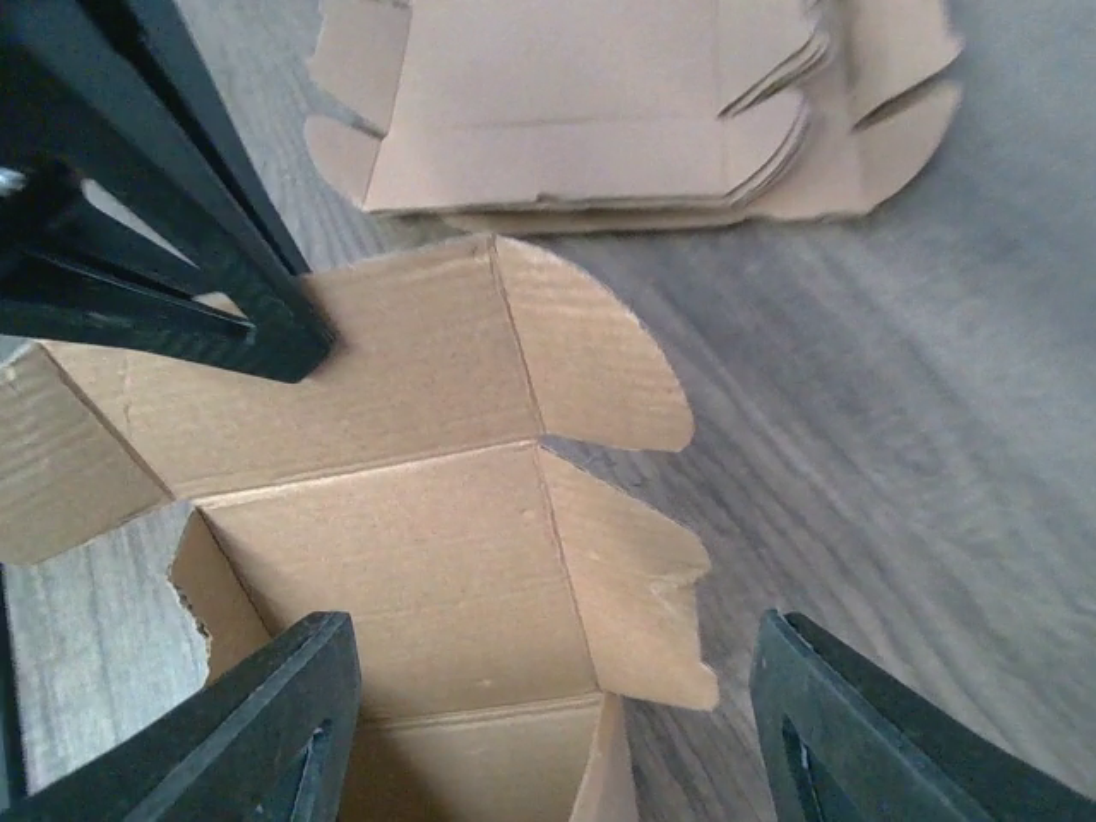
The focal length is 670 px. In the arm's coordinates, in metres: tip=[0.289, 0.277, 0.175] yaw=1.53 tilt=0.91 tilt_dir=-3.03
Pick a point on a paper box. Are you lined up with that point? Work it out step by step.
Paper box: at (386, 488)
Where the gripper would land, going straight down: (632, 702)
Gap right in the image ≈ -0.059 m
Gap up in the image ≈ 0.050 m
Image right, in the arm's axes = (cos(yaw), sin(yaw)) = (cos(1.53), sin(1.53)) = (0.041, 0.999)
Image up, in the arm's axes = (-sin(yaw), cos(yaw)) = (-0.999, 0.041)
Move = gap right × image right + gap up × image up = -0.059 × (0.041, 0.999) + 0.050 × (-0.999, 0.041) = (-0.052, -0.057) m
Target = tip + move = (0.289, 0.277) + (-0.052, -0.057) = (0.237, 0.220) m
Length of the move = √((-0.052)² + (-0.057)²) = 0.077 m
Lined up (within 0.02 m)? 0.077 ≥ 0.02, so no
